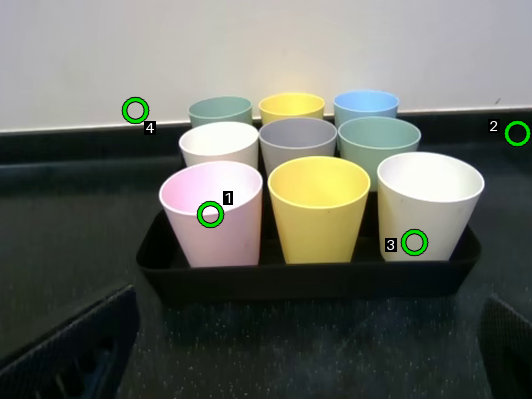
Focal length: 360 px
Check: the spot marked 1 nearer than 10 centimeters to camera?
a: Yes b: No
b: No
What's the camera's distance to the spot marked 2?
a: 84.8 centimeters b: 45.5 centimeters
b: 45.5 centimeters
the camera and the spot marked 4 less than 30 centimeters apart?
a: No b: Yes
a: No
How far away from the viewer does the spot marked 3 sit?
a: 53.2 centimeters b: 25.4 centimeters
b: 25.4 centimeters
